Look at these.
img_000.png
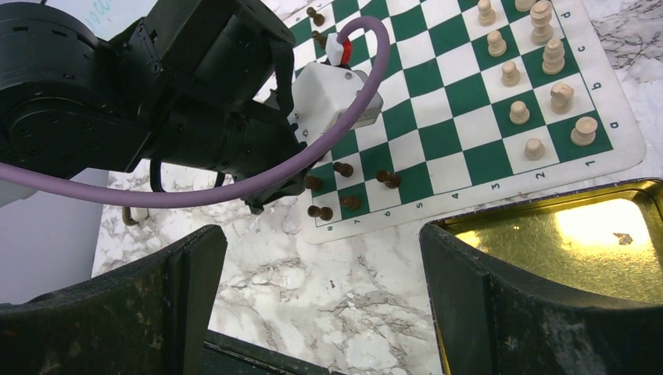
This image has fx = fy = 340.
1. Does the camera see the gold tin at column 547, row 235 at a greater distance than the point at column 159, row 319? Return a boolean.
true
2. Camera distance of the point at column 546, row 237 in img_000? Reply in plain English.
Measured from the camera, the point at column 546, row 237 in img_000 is 0.285 meters away.
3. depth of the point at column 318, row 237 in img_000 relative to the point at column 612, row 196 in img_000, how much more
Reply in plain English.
Behind the point at column 612, row 196 in img_000, at a greater camera distance, sits the point at column 318, row 237 in img_000, by 0.146 meters.
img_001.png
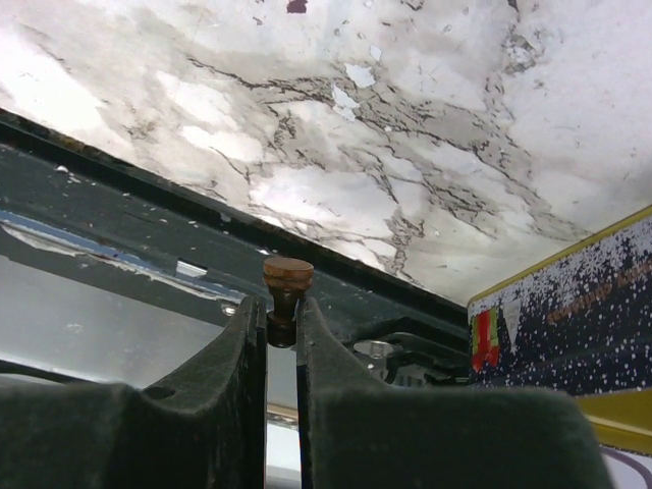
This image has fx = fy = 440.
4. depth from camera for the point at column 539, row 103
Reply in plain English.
The point at column 539, row 103 appears at a camera distance of 0.117 meters.
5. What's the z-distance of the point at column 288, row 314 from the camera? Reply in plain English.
The distance from the camera to the point at column 288, row 314 is 0.129 meters.
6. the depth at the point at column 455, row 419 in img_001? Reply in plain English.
The point at column 455, row 419 in img_001 lies at roughly 0.033 meters from the camera.
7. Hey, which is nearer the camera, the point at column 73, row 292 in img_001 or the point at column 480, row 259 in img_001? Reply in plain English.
From the camera's viewpoint, the closer of the point at column 73, row 292 in img_001 and the point at column 480, row 259 in img_001 is the point at column 480, row 259 in img_001.
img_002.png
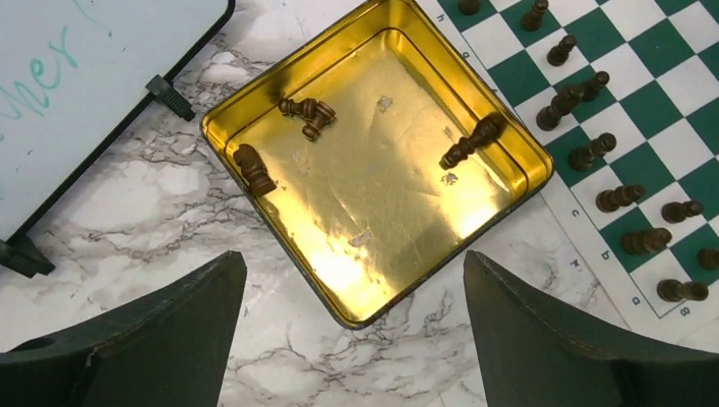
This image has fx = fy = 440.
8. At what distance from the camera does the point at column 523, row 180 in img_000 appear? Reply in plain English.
The point at column 523, row 180 in img_000 is at a depth of 0.304 meters.
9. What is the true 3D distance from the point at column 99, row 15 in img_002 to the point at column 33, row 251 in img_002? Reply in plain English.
Taking depth into account, the point at column 99, row 15 in img_002 and the point at column 33, row 251 in img_002 are 0.168 meters apart.
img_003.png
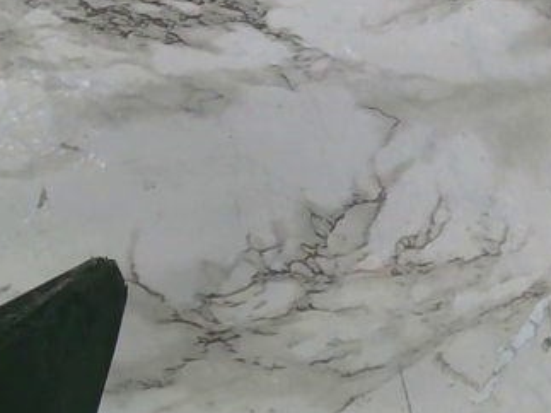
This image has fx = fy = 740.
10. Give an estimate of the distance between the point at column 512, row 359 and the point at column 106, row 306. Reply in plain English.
The point at column 512, row 359 and the point at column 106, row 306 sit about 0.208 meters from each other.
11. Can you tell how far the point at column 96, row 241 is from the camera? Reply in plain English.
The point at column 96, row 241 lies at roughly 0.265 meters from the camera.
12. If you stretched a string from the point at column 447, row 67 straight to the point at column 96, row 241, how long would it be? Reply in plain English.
The direct distance between the point at column 447, row 67 and the point at column 96, row 241 works out to 0.143 meters.
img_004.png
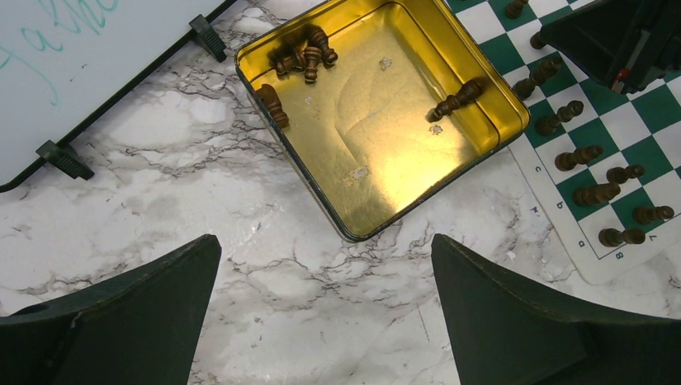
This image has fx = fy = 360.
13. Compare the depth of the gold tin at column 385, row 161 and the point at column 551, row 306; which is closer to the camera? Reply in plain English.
Comparing the gold tin at column 385, row 161 with the point at column 551, row 306, the nearer to the camera is the point at column 551, row 306.
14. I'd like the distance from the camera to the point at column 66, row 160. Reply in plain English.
Measured from the camera, the point at column 66, row 160 is 0.269 meters away.
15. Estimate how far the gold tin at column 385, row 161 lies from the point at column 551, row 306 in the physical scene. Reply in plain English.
The gold tin at column 385, row 161 lies at a distance from the point at column 551, row 306 of about 0.244 meters.
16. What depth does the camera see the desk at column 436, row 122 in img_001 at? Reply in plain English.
The desk at column 436, row 122 in img_001 is at a depth of 0.127 meters.
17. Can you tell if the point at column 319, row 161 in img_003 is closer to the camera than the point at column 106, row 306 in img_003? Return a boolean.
false
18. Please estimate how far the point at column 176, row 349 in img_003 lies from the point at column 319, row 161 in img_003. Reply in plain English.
The Euclidean distance from the point at column 176, row 349 in img_003 to the point at column 319, row 161 in img_003 measures 0.085 meters.
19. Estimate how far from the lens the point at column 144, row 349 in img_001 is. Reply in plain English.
The estimated depth of the point at column 144, row 349 in img_001 from the camera is 0.413 meters.
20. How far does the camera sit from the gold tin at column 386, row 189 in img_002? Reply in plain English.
The gold tin at column 386, row 189 in img_002 lies at roughly 0.328 meters from the camera.
